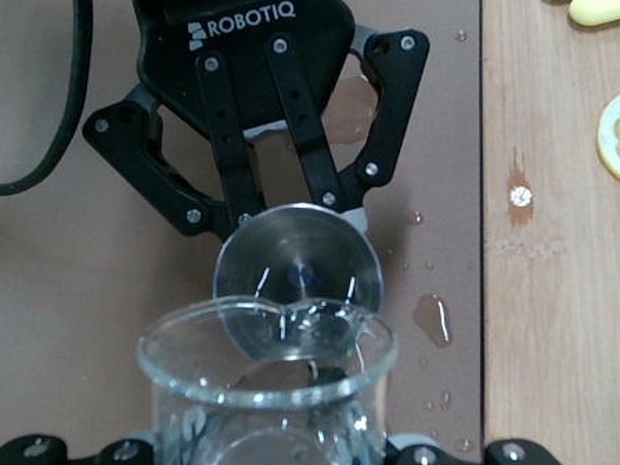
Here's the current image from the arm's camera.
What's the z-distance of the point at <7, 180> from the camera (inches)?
approx. 15.1 inches
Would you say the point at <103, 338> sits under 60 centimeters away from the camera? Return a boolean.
true
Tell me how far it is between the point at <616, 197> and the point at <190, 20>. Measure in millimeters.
approx. 199 millimeters
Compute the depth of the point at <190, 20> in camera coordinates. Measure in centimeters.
approx. 18.5 centimeters
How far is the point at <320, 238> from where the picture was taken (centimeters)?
approx. 16.5 centimeters
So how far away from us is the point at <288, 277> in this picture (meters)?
approx. 0.170 meters
